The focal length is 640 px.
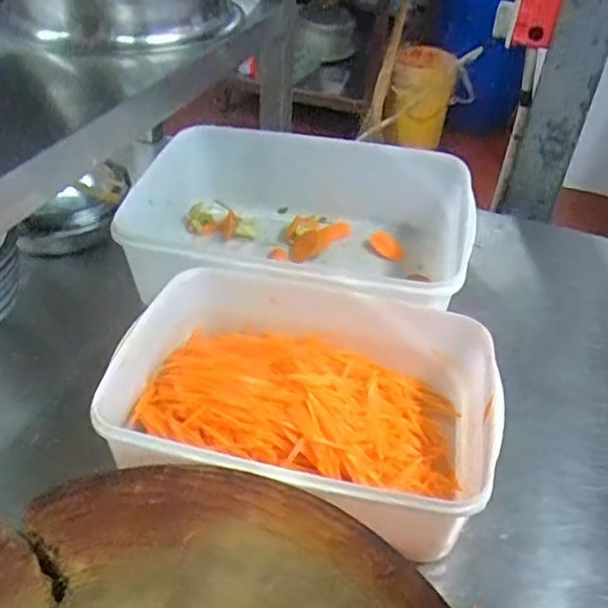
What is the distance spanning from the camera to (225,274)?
25.81 inches

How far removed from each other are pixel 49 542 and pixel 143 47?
54.9 cm

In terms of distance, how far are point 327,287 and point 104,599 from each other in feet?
1.139

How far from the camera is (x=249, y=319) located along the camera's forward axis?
2.238 ft

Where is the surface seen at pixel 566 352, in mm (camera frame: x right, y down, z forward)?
(303, 56, 743)

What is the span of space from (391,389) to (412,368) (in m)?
0.043

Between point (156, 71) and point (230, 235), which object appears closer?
point (156, 71)

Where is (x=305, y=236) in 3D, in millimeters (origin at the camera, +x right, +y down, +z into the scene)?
(2, -90, 851)

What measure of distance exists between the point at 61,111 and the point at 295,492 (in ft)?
1.842

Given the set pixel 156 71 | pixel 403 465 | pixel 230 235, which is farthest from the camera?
pixel 230 235

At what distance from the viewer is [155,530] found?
0.436 meters

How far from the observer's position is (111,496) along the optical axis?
1.496 ft

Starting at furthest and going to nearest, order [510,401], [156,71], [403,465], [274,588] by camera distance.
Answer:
[156,71] → [510,401] → [403,465] → [274,588]

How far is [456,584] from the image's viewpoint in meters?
0.521

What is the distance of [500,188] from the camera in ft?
3.405

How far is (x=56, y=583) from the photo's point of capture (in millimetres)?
405

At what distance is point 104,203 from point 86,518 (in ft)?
1.568

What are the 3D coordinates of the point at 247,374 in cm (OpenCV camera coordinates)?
(-5.1, 6.4, 58.3)

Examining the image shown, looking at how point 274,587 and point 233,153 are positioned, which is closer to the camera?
point 274,587

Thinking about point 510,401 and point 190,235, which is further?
point 190,235

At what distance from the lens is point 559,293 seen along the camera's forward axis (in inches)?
31.87

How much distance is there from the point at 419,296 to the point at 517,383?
16.2 cm

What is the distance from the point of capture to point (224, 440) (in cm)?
54.6
